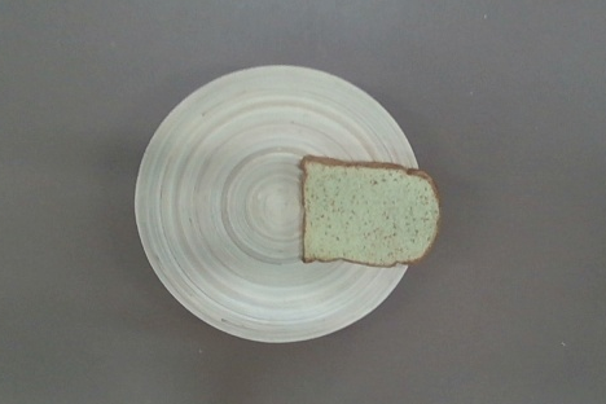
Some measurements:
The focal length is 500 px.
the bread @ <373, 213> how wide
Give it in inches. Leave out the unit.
5.4
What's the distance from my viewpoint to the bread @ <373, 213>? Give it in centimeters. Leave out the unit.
51.6
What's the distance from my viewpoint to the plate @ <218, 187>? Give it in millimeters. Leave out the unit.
536
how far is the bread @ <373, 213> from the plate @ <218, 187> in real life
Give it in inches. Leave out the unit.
6.5
